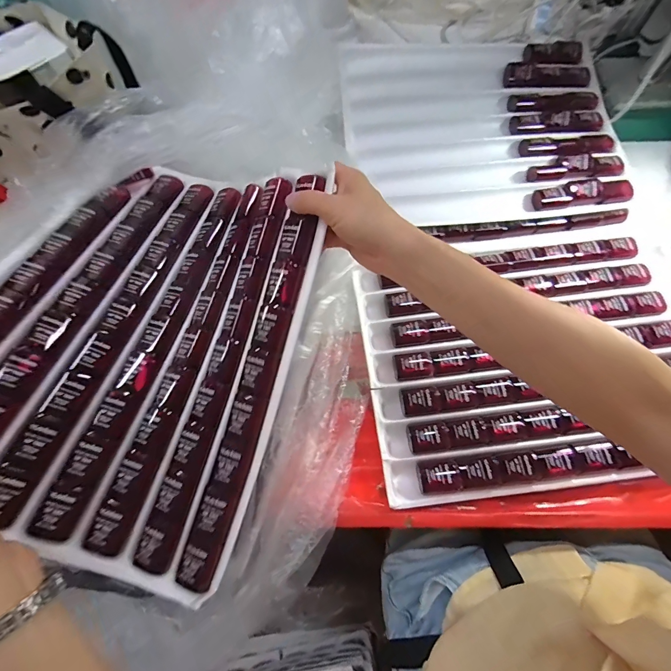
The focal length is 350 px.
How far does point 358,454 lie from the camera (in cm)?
41.1

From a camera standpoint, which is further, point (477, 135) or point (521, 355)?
point (477, 135)

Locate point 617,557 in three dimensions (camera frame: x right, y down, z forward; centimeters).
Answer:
(33.4, 26.2, 42.0)

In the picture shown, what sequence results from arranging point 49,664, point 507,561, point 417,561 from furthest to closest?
point 417,561, point 507,561, point 49,664

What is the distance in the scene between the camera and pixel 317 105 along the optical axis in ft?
1.633

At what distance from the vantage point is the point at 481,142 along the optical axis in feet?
1.751

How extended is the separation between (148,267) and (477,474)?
0.410m

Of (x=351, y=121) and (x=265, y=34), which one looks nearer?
(x=265, y=34)

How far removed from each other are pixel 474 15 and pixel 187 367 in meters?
0.864

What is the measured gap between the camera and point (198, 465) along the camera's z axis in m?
0.305

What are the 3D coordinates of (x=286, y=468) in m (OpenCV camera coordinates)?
(-0.050, 0.136, 0.362)

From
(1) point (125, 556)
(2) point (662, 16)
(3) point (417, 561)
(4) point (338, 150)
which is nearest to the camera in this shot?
(1) point (125, 556)

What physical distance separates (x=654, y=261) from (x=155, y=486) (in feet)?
2.192

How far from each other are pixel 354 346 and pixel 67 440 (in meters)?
0.305

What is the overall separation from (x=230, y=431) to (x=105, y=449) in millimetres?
111

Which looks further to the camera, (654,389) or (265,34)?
(265,34)

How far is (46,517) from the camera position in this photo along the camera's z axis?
279 millimetres

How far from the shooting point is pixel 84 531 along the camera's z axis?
0.290m

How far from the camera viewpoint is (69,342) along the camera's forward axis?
319mm

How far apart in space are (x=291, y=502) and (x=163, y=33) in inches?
25.15

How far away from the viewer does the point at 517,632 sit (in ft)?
0.947

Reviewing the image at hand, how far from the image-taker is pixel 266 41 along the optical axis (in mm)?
441

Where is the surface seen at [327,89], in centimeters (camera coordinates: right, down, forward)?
(-1.1, -34.7, 50.1)
